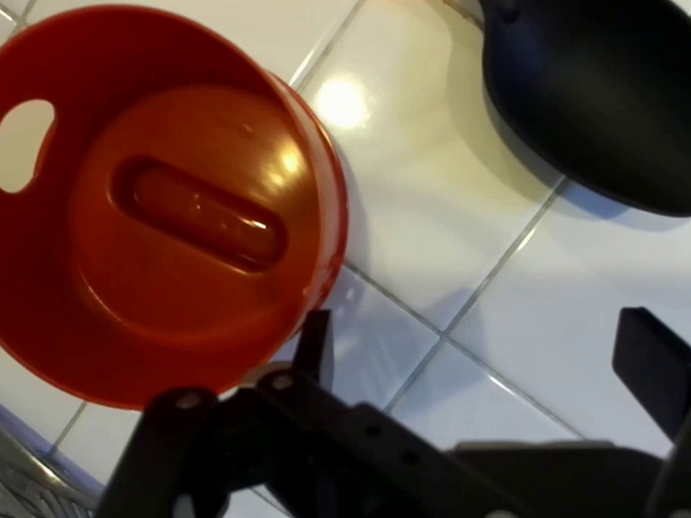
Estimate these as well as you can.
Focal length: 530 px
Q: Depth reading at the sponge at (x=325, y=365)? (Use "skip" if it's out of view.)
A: skip
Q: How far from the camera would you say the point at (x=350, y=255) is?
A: ~0.229 meters
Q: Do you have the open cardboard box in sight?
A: Nope
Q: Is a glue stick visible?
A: Nope
